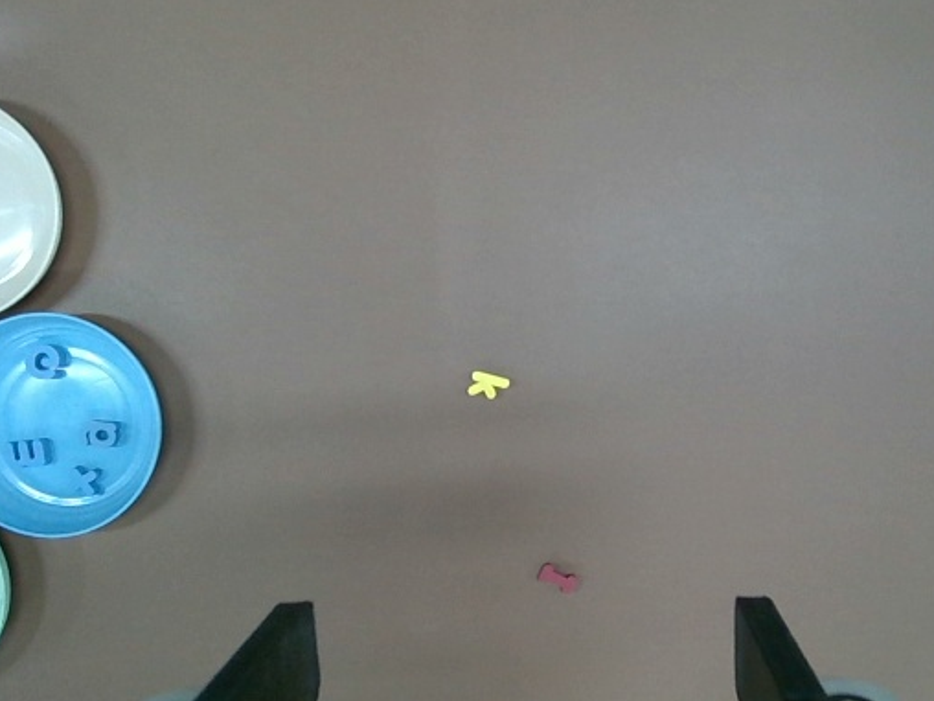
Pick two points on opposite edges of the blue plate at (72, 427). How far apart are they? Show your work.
Real span ≈ 19.3 cm
Opposite edges: (70, 317), (70, 534)
Span in pixels = 534 − 317 = 217 px
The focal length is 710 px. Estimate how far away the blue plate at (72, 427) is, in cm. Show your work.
Distance from the camera = focal length × real span / span in pixels = 710 × 19.3 / 217 = 63.1 cm
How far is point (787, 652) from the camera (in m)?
0.12
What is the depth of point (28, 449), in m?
0.64
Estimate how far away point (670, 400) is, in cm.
63.1
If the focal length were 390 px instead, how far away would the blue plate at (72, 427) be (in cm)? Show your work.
Distance from the camera = focal length × real span / span in pixels = 390 × 19.3 / 217 = 34.7 cm
